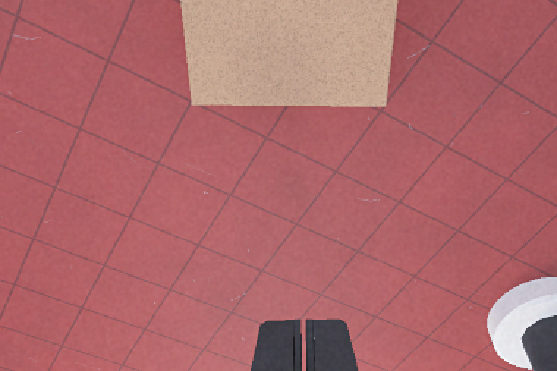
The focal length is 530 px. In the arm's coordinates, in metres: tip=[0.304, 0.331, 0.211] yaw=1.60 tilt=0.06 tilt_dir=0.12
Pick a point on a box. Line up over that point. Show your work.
Box: pixel (288, 22)
Spot straight below the gripper: (297, 31)
Offset right in the image ~ -0.005 m
Offset up in the image ~ 0.005 m
Image right, in the arm's axes = (cos(yaw), sin(yaw)) = (cos(1.60), sin(1.60)) = (-0.029, 1.000)
Image up, in the arm's axes = (-sin(yaw), cos(yaw)) = (-1.000, -0.029)
Move = offset right * image right + offset up * image up = -0.005 * (-0.029, 1.000) + 0.005 * (-1.000, -0.029) = (-0.005, -0.005) m
New position = tip + move = (0.304, 0.331) + (-0.005, -0.005) = (0.299, 0.326) m
Distance to move = sqrt((-0.005)**2 + (-0.005)**2) = 0.007 m
Already lined up (within 0.02 m)? 0.007 < 0.02, so yes
